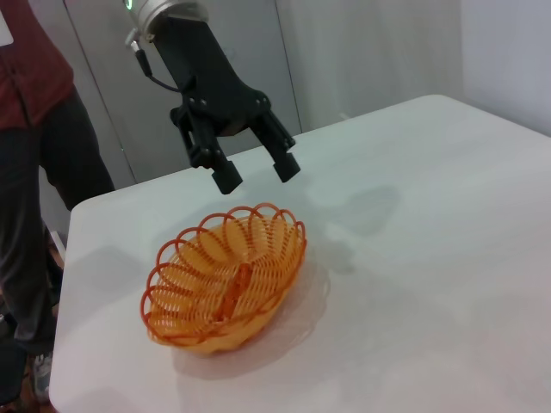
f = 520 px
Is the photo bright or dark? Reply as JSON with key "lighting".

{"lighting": "bright"}

dist point x=169, y=400 to the yellow basket located at x=225, y=280, in centimeters? Number only.

13.2

Now determine: point x=479, y=268 or point x=169, y=400, which is farther from the camera?

point x=479, y=268

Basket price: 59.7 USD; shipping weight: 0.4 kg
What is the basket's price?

The basket's price is 59.7 USD.

I'd like the distance from the camera to point x=267, y=249. Use centimeters. Number only.

51.8

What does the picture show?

A black robot gripper hangs over an orange woven basket on a white table, with a person standing at the left.

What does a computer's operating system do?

It manages the computer's hardware and lets other programs run.

I'd like the distance from the camera to point x=442, y=331. Use centimeters. Number only.

42.2

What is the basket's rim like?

A row of looped arches

